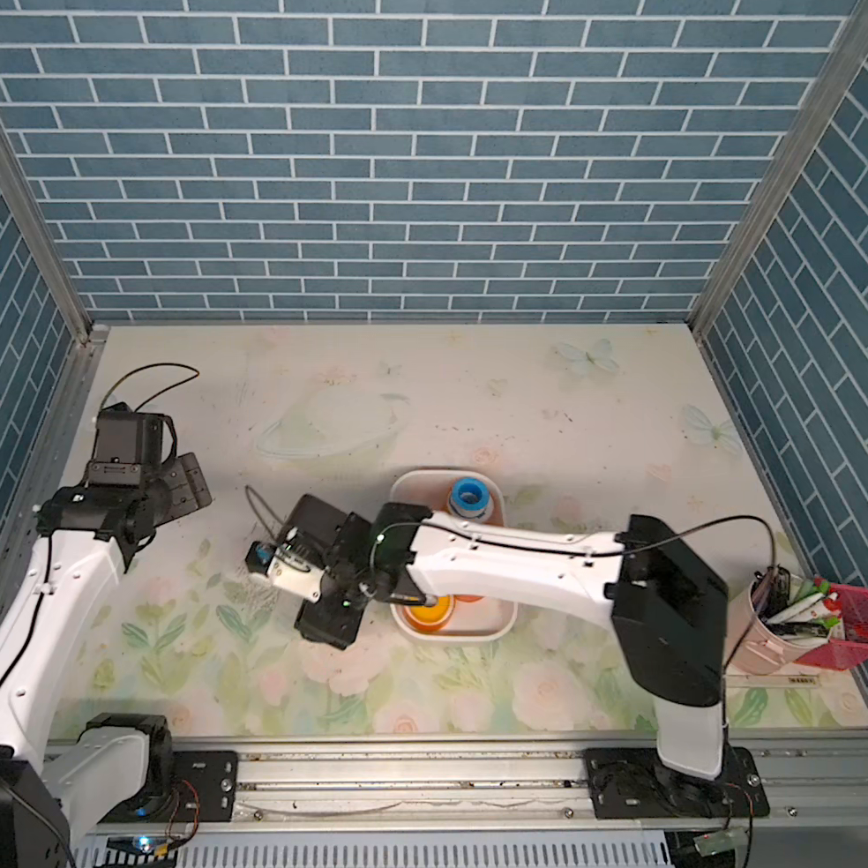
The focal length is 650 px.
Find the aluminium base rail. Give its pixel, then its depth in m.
(386, 788), 0.766 m
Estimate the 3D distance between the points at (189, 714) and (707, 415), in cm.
92.9
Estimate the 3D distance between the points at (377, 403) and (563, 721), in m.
0.548
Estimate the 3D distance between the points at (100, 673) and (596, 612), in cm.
65.4
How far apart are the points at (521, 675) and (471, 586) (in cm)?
36.5
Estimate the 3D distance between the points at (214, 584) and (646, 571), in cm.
59.6
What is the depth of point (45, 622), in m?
0.473
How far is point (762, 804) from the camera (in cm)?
74.0
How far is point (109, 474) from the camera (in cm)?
62.1
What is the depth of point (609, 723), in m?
0.804
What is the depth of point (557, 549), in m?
0.521
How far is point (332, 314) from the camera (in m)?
1.264
